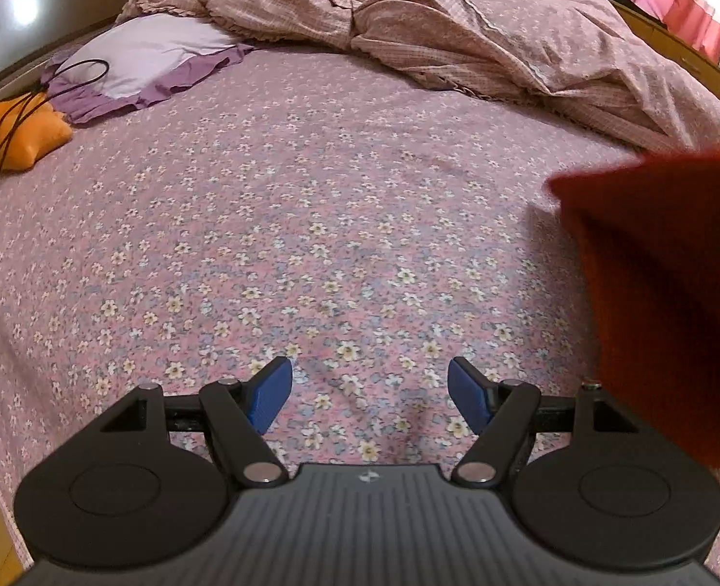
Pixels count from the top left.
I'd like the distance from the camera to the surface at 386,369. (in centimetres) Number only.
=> 19.1
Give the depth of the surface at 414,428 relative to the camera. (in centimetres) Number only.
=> 17.2
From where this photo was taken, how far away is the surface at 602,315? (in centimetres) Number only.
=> 20.5
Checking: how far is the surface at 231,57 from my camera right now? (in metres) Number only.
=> 0.487
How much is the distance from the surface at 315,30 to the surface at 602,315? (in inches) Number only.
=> 22.8
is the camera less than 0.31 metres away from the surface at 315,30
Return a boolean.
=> False
